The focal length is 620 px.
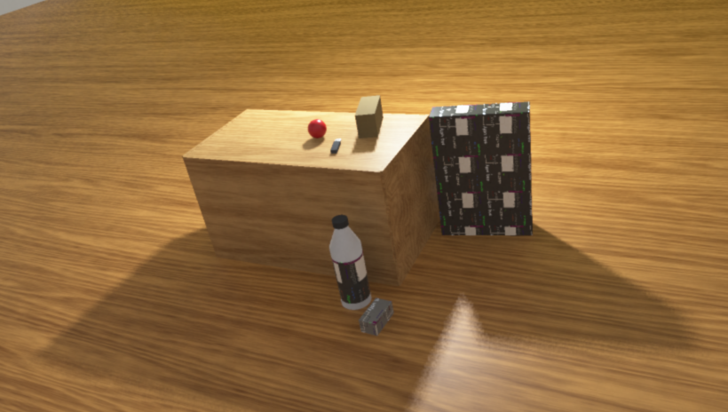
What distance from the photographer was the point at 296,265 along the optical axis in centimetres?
135.2

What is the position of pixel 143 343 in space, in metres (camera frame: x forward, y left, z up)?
(1.227, 0.436, -0.271)

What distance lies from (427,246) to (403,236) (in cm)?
13.2

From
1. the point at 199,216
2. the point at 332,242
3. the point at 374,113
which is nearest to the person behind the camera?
the point at 332,242

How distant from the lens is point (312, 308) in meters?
1.24

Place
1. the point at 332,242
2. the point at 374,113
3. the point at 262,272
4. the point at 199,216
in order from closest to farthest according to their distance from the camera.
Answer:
the point at 332,242, the point at 374,113, the point at 262,272, the point at 199,216

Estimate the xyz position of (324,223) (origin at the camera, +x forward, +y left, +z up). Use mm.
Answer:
(1249, 80, -35)

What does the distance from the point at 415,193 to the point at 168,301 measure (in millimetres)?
579

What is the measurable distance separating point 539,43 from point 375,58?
0.66 metres

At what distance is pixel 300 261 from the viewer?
4.395 feet

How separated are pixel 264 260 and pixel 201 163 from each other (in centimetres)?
25.6

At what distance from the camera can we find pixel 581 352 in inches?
40.46

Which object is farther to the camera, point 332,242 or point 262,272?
point 262,272

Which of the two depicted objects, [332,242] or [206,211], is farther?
[206,211]

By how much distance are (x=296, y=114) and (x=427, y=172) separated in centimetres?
34.1

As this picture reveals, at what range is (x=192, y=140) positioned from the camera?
2107 millimetres

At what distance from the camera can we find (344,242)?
1.14 m

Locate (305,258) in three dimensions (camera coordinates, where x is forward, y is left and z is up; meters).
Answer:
(1.328, 0.125, -0.113)

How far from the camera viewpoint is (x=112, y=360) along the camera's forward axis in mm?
1196

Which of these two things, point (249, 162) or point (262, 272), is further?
point (262, 272)

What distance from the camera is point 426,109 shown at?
6.629 ft

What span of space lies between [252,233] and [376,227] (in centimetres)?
31.5

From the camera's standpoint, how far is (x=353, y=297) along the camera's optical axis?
119.7cm
